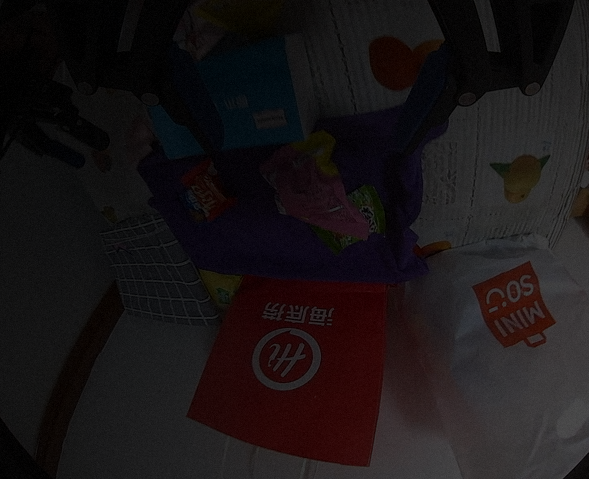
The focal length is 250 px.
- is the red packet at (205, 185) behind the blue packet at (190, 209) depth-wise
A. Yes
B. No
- B
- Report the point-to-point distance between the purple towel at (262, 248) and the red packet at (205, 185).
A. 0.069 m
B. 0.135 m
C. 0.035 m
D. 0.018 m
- B
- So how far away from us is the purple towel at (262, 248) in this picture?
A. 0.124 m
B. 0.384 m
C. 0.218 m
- B
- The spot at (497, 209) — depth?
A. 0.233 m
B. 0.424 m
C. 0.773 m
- A
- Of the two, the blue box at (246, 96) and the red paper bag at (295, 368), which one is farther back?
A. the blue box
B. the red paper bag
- B
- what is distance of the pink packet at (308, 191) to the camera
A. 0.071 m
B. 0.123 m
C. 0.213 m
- C
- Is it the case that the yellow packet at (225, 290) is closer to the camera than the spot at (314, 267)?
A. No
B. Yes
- A
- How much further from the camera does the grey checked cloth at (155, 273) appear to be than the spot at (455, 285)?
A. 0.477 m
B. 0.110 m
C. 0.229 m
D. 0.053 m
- C
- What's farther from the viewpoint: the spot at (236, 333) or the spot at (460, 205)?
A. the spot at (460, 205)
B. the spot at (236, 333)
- B
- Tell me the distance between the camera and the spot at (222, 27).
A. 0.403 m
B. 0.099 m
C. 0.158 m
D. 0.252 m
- C
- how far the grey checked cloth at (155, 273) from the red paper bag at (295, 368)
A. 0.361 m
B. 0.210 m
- A
